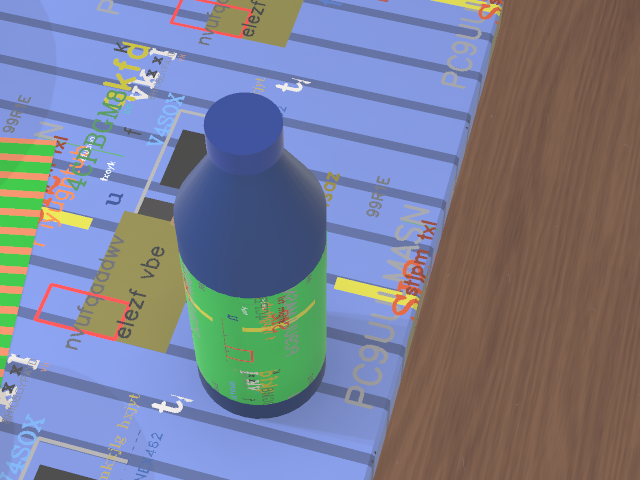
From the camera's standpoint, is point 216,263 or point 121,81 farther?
point 121,81

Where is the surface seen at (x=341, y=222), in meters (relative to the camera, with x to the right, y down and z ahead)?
(0.011, -0.009, 0.719)

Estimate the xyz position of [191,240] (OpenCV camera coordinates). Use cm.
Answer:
(-5.2, 0.0, 55.0)

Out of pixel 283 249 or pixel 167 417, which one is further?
pixel 167 417

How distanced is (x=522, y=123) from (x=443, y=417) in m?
0.46

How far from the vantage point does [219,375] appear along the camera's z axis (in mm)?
630

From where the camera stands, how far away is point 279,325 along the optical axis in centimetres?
58.5

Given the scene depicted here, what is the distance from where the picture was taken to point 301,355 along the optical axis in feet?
2.03

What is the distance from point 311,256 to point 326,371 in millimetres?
125

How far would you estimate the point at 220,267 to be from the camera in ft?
1.80

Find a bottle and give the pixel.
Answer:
(254, 262)

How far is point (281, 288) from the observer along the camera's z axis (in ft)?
1.84

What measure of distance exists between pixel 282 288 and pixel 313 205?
3.7 cm

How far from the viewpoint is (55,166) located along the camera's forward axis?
2.425ft

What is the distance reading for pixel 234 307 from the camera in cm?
57.0

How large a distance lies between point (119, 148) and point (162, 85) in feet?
0.16

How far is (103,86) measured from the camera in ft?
2.52

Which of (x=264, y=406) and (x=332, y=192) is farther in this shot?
(x=332, y=192)
